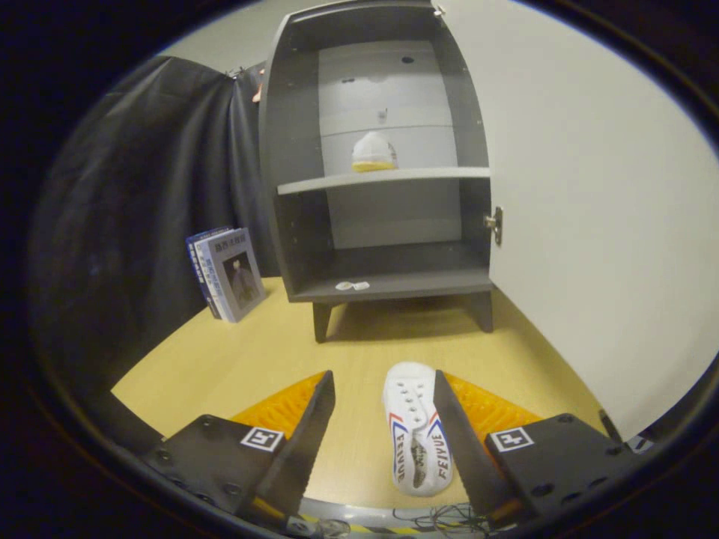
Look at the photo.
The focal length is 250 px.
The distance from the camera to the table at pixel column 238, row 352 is 18 inches.
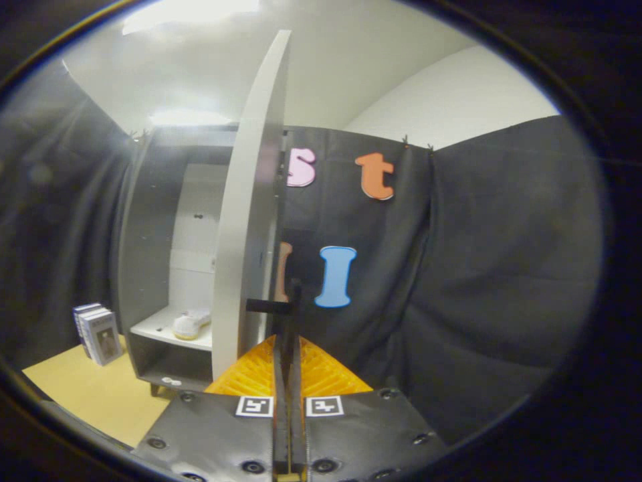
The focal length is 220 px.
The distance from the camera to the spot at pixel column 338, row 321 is 38 inches.
